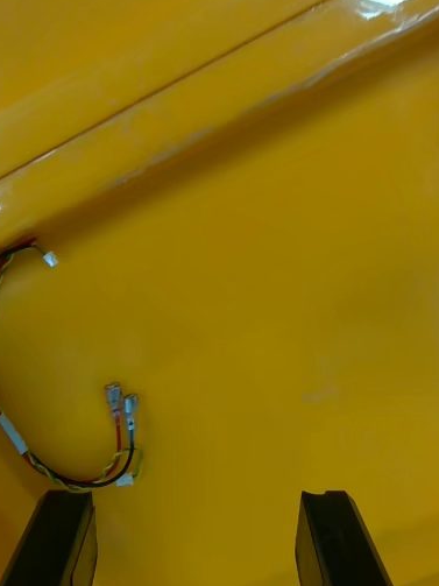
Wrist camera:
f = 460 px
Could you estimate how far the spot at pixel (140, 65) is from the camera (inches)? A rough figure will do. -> 5 inches
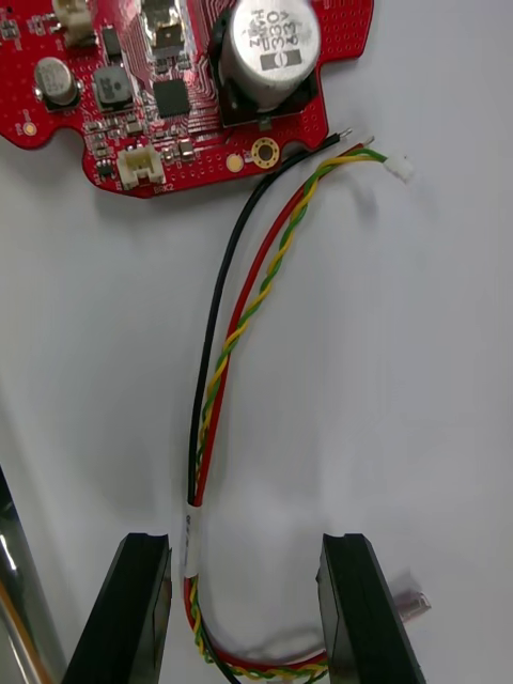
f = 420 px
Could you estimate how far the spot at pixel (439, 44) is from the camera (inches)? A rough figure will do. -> 4 inches
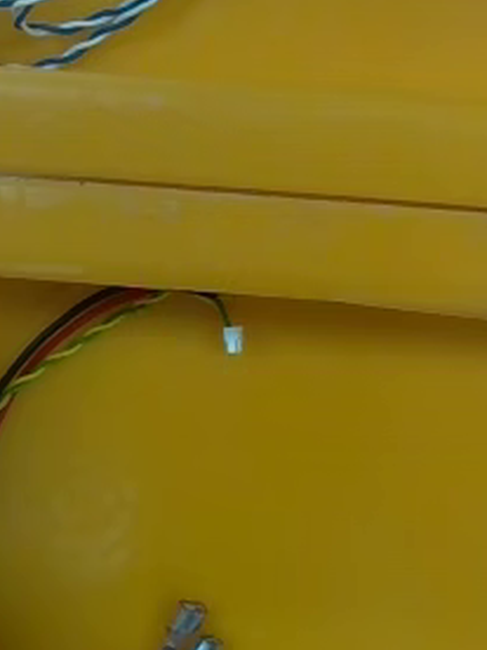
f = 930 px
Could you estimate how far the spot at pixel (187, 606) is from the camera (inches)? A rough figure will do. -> 9 inches
